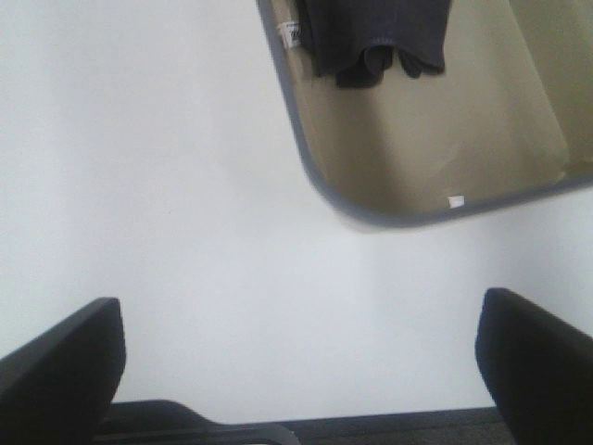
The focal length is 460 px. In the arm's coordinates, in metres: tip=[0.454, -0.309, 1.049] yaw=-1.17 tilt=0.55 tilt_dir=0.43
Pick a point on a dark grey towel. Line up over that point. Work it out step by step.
Dark grey towel: pixel (375, 38)
Spot straight below the gripper: (294, 304)
Offset right in the picture ≈ 0.067 m
Offset up in the picture ≈ 0.218 m
Picture right, in the arm's axes = (cos(yaw), sin(yaw)) = (cos(-1.17), sin(-1.17)) = (0.390, -0.921)
Picture up, in the arm's axes = (-sin(yaw), cos(yaw)) = (0.921, 0.390)
Move = offset right · picture right + offset up · picture up = 0.067 · (0.390, -0.921) + 0.218 · (0.921, 0.390) = (0.227, 0.023) m
Goal = tip + move = (0.454, -0.309) + (0.227, 0.023) = (0.681, -0.286) m
Length of the move = √(0.227² + 0.023²) = 0.228 m
Already lined up (within 0.02 m)? 0.228 ≥ 0.02, so no
